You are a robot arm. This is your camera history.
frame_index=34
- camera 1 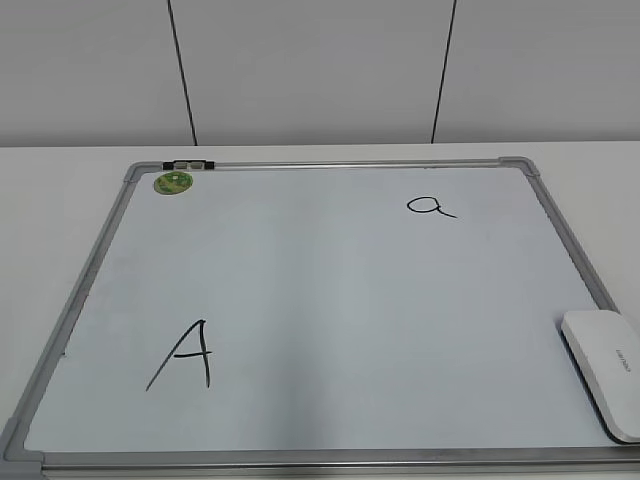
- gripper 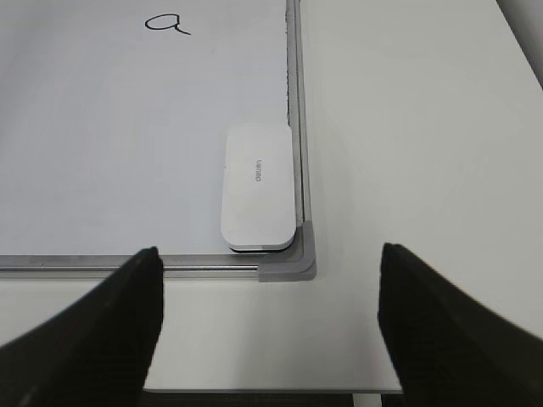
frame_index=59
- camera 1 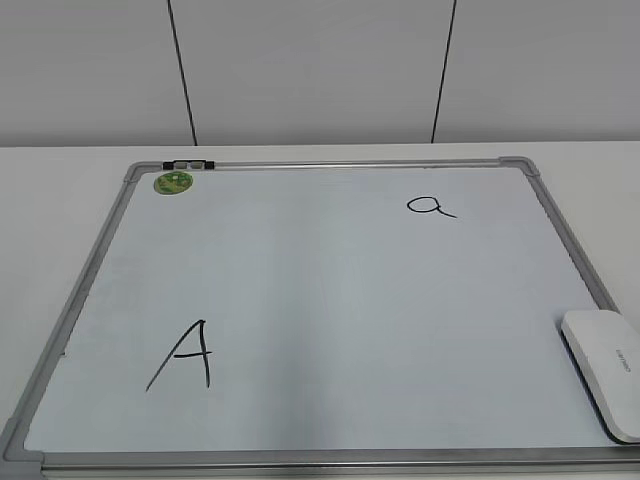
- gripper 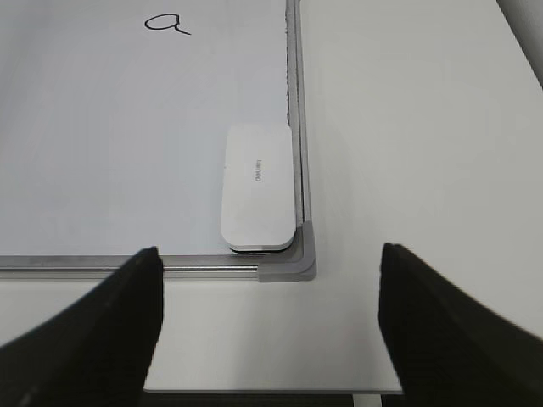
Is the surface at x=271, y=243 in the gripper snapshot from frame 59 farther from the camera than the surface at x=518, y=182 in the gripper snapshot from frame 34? No.
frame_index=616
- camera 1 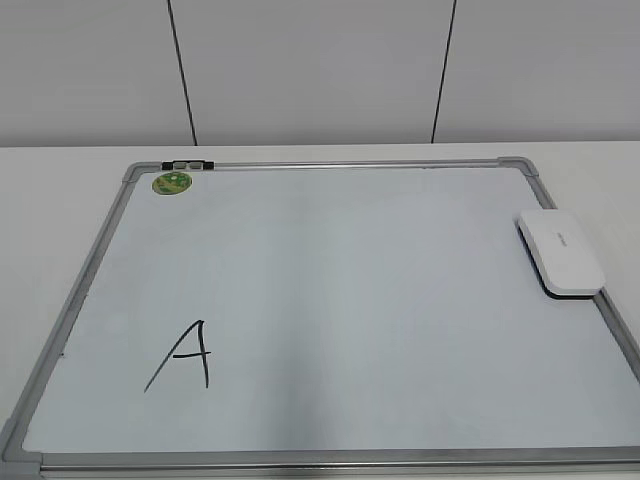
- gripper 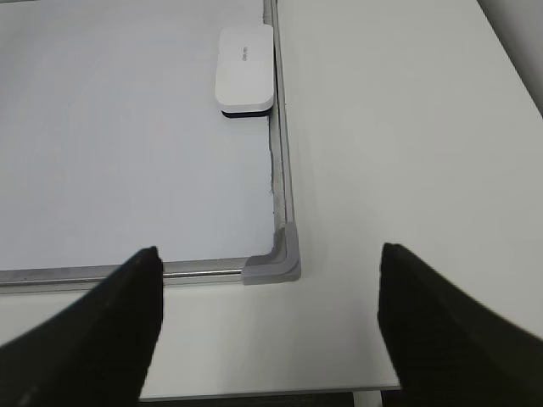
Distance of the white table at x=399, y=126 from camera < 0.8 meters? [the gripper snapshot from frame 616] Yes.
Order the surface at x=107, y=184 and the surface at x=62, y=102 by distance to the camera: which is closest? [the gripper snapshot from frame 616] The surface at x=107, y=184.
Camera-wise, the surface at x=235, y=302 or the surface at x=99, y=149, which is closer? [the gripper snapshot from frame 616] The surface at x=235, y=302.
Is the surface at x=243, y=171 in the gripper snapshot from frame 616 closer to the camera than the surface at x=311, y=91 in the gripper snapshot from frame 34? Yes.
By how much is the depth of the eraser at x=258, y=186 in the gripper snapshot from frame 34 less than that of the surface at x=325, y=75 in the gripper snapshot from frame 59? 0.128 meters.
